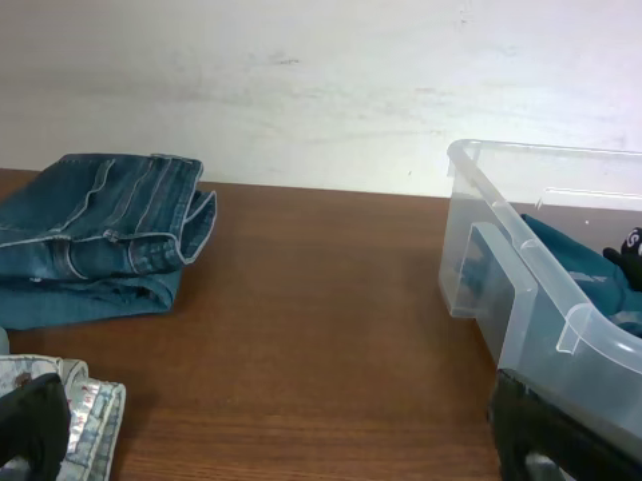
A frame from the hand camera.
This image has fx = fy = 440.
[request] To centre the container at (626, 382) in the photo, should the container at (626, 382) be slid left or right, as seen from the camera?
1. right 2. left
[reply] 2
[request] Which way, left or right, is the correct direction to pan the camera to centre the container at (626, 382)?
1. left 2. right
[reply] 2
